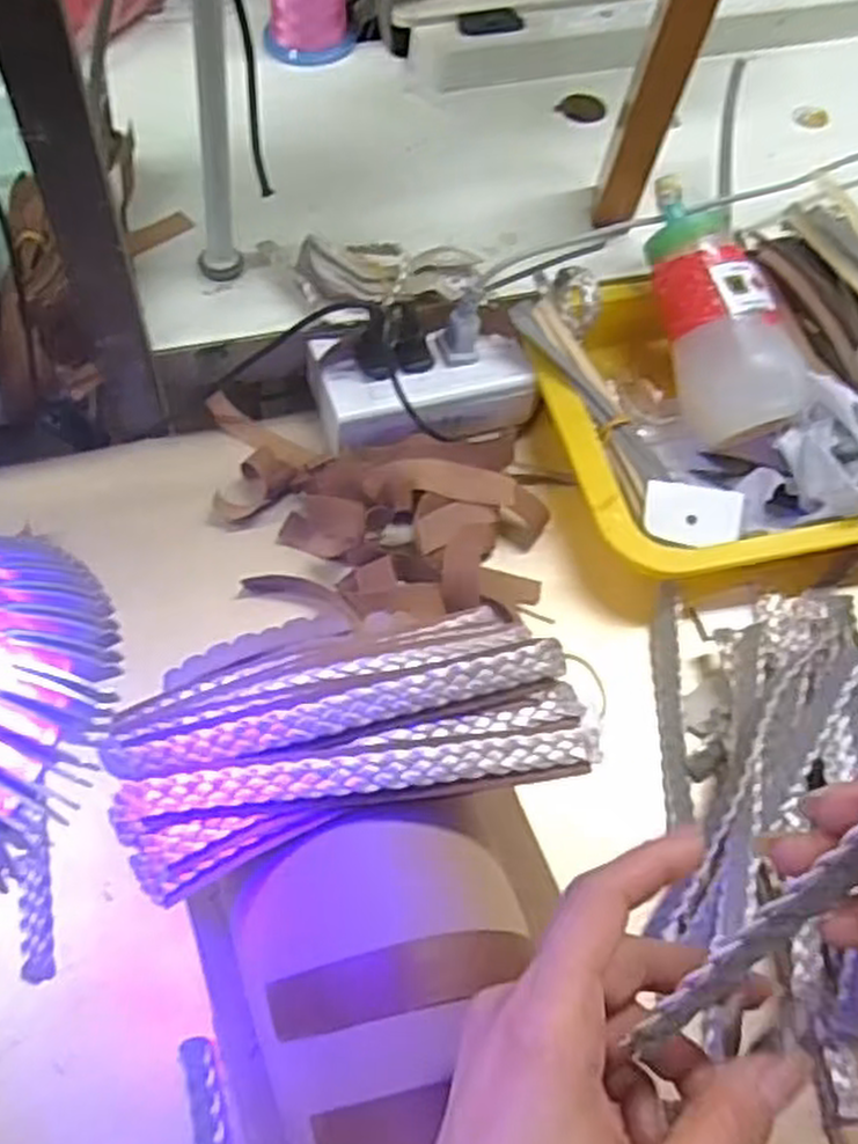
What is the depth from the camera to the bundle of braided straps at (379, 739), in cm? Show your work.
Opposite edges: (110, 809), (566, 660)
Actual size parallel to the image plane ≈ 17.7 cm
Size in pixels = √((566 − 110)² + (809 − 660)²) = 480 px
Focal length ≈ 900 px
Distance = focal length × actual size / size in pixels = 900 × 17.7 / 480 = 33.2 cm
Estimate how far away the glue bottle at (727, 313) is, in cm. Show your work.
Opposite edges: (673, 176), (759, 435)
Actual size parallel to the image plane ≈ 15.7 cm
Size in pixels = √((759 − 673)² + (435 − 176)²) = 273 px
Distance = focal length × actual size / size in pixels = 900 × 15.7 / 273 = 51.8 cm
